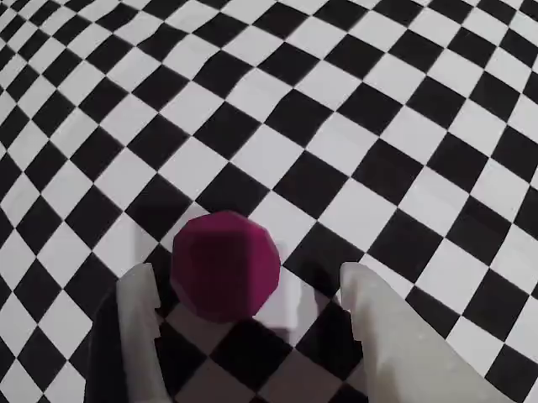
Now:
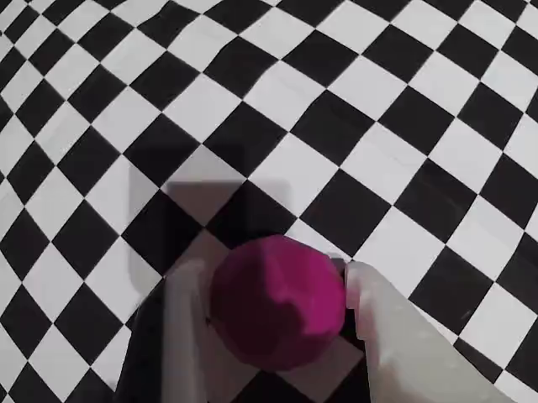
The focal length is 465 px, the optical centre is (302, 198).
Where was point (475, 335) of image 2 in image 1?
[430, 283]
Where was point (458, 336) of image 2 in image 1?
[414, 284]
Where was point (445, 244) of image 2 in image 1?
[397, 207]
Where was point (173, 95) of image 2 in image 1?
[168, 99]
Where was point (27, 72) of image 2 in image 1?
[41, 85]
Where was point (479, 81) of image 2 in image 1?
[426, 74]
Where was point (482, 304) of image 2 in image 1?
[434, 257]
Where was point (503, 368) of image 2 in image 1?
[460, 314]
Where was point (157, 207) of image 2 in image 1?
[155, 187]
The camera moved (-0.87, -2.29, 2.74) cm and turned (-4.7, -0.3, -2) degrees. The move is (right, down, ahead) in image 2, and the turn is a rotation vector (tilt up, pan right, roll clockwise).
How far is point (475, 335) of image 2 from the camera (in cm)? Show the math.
Same point in image 1: (430, 283)
Lens distortion: too large to triangulate
Depth: about 12.5 cm
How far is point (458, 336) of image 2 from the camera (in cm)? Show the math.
Same point in image 1: (414, 284)
Lens distortion: too large to triangulate
Depth: about 12.5 cm
